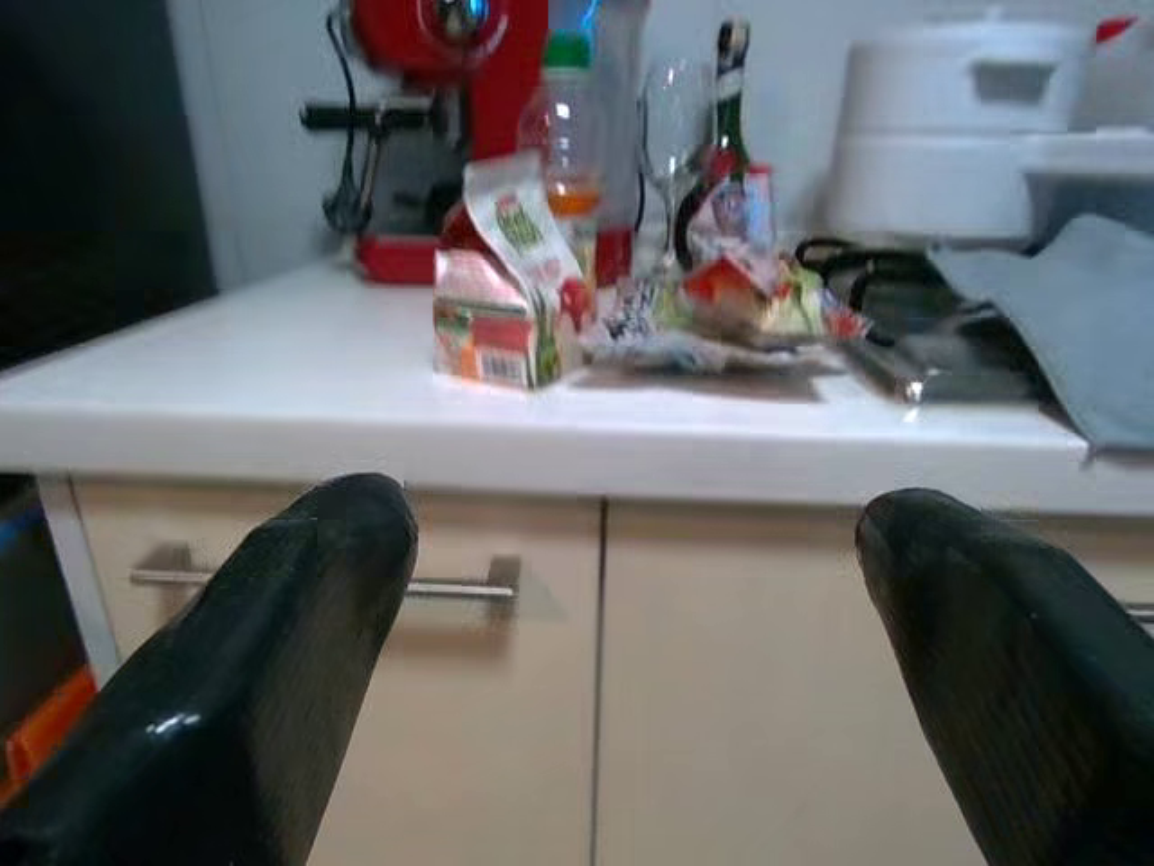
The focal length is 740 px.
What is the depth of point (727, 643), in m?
0.383
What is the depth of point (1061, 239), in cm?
49.3
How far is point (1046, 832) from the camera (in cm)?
6.5
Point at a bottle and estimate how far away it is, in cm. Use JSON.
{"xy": [559, 127], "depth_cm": 42.2}
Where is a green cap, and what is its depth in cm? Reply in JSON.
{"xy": [567, 49], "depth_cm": 41.6}
